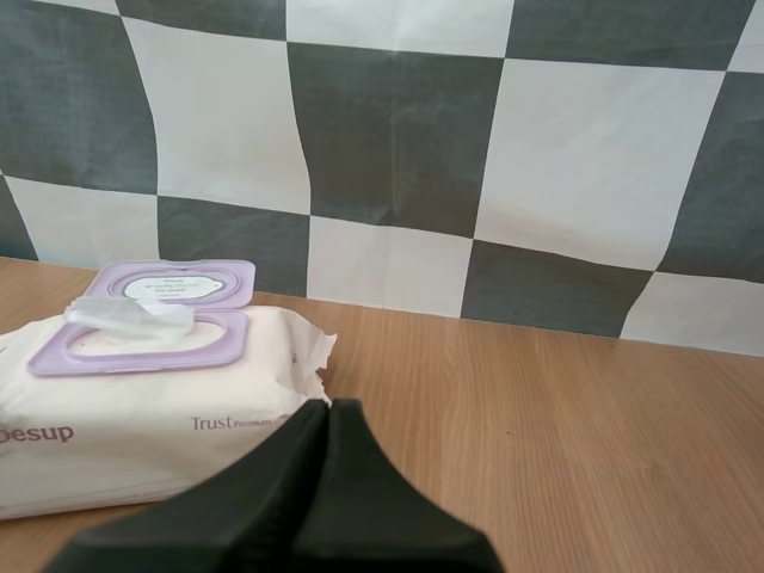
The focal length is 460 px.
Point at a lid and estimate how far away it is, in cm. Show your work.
Position in the image: (219, 283)
Endpoints: (91, 284), (253, 284)
Apparent size = 253 - 91 = 162 px
Actual size ≈ 11.0 cm
Distance = focal length * actual size / apparent size = 460 * 11.0 / 162 = 31.2 cm
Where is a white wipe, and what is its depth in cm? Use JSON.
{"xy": [115, 438], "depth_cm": 22.4}
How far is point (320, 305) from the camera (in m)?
0.459
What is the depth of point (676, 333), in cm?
43.3
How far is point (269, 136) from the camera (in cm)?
39.6
